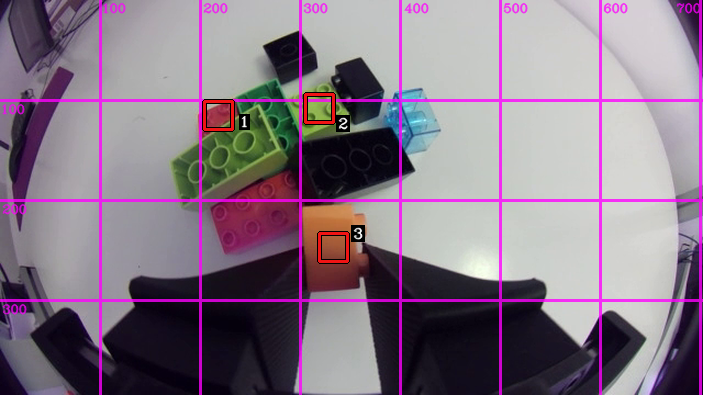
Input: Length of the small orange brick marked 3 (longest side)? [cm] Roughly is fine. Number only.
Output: 4
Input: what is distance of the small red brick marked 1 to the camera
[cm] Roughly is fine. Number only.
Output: 15
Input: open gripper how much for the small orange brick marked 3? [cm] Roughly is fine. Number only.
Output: 2
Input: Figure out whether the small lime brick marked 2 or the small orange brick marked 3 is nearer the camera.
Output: small orange brick
